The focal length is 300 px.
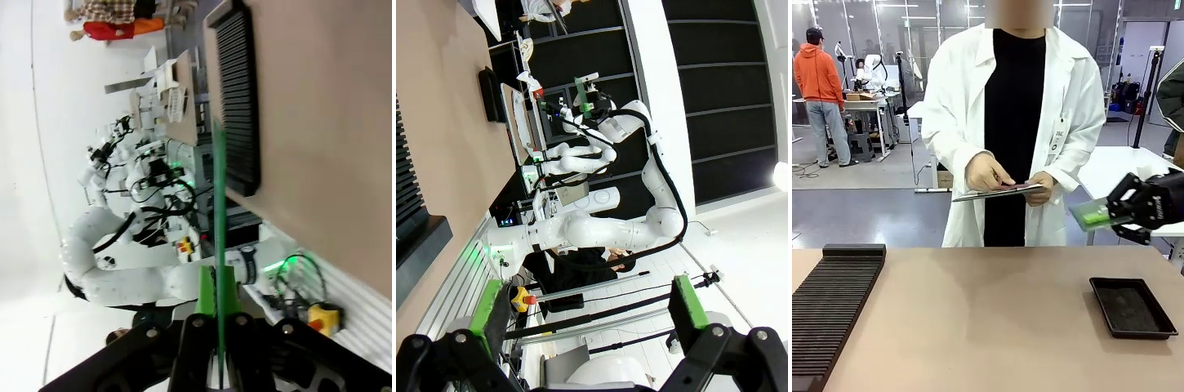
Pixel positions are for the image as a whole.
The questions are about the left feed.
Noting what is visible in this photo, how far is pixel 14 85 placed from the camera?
13.350 feet

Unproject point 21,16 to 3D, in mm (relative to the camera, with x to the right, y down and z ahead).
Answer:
(-2971, -3030, 3678)

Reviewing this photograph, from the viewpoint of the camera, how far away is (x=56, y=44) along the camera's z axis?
4.114 meters

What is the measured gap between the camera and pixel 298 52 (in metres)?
0.470

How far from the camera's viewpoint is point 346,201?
1.420 ft

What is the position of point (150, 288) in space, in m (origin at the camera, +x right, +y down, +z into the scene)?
(-0.136, 0.273, 0.834)

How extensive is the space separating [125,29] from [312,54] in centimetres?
406.7

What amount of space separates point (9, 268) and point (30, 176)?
6.326 feet

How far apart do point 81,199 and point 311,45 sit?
524.9 cm

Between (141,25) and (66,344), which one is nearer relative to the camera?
(66,344)

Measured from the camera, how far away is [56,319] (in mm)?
3619

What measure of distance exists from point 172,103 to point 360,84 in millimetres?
1909

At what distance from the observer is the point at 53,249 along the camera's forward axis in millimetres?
5180

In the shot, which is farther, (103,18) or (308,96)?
(103,18)

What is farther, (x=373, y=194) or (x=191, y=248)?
(x=191, y=248)

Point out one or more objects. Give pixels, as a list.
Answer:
- PCB [219,205]

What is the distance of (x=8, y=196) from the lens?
4.587 metres

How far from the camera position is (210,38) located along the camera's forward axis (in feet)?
2.757
